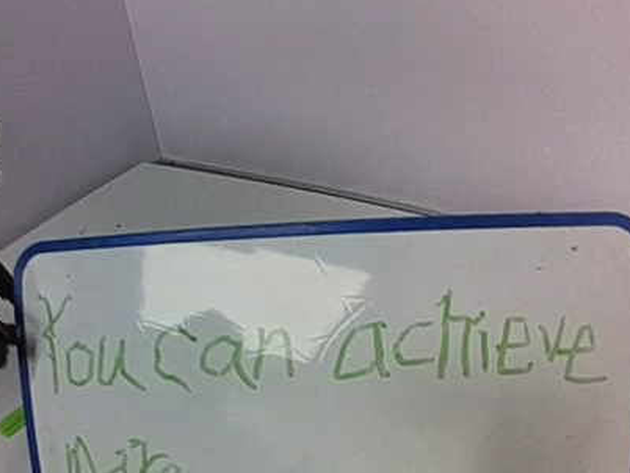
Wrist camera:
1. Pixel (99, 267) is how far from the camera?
23.6 centimetres
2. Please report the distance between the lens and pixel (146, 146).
85.8 centimetres
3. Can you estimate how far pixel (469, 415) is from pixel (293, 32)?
54.6 centimetres
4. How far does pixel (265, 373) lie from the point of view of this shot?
22.1 centimetres
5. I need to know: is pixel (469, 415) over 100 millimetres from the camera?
yes
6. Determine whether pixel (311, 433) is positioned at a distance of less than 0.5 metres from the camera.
yes
